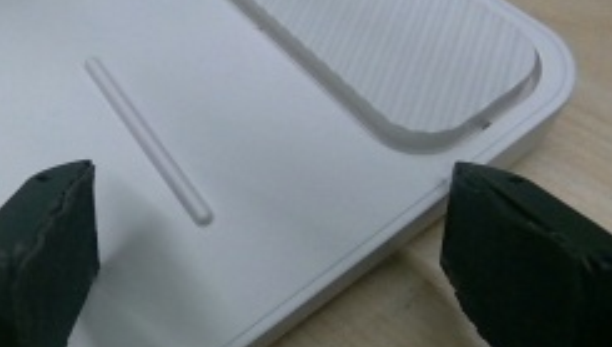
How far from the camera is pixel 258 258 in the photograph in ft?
0.360

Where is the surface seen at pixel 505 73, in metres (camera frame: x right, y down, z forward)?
(0.043, -0.022, 0.125)

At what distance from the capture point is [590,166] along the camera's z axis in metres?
0.129

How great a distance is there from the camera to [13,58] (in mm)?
137

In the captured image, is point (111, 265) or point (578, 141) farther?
point (578, 141)

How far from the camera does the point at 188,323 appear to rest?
10.4 centimetres

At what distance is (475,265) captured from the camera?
0.086 m

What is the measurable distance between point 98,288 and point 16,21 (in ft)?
0.303

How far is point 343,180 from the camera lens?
118 mm

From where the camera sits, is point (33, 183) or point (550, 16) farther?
point (550, 16)

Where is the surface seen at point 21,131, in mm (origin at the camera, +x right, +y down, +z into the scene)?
(-70, -10, 125)

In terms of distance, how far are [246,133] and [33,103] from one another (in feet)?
0.186

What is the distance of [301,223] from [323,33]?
0.041 metres

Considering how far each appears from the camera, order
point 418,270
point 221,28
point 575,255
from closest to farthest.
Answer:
1. point 575,255
2. point 418,270
3. point 221,28

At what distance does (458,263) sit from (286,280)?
32 mm

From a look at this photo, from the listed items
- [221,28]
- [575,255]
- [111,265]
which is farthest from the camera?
[221,28]

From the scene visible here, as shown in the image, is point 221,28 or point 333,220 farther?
point 221,28

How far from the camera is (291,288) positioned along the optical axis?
107 millimetres

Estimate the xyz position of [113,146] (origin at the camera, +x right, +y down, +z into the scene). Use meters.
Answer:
(-0.044, -0.006, 0.119)

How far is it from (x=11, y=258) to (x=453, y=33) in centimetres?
9.2

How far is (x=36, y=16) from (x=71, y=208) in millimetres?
92

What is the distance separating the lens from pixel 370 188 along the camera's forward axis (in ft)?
0.383

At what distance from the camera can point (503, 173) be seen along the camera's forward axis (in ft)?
0.295
